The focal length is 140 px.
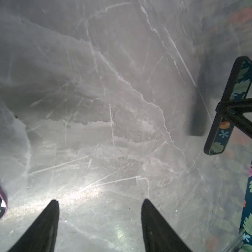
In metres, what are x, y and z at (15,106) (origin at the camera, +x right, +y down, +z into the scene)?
(-0.097, -0.016, 0.109)

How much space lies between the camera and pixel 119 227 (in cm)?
21.2

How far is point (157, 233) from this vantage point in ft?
0.250

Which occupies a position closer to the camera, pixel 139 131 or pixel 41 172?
pixel 41 172

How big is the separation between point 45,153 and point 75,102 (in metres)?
0.058

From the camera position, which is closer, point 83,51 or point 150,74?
point 83,51

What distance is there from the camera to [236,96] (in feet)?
0.860

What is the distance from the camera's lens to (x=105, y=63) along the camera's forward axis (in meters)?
0.163

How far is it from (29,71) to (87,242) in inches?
8.04

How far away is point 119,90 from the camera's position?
180 millimetres

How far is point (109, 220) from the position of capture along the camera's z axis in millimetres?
197

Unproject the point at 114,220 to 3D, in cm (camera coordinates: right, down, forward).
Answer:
(-1.8, 12.9, 20.4)

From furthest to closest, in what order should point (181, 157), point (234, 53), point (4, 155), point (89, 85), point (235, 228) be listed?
point (235, 228) → point (234, 53) → point (181, 157) → point (89, 85) → point (4, 155)

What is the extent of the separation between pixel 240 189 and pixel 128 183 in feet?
1.790

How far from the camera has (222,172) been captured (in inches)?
17.67

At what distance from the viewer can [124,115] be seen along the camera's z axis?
0.191 meters

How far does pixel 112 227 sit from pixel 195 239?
302 mm
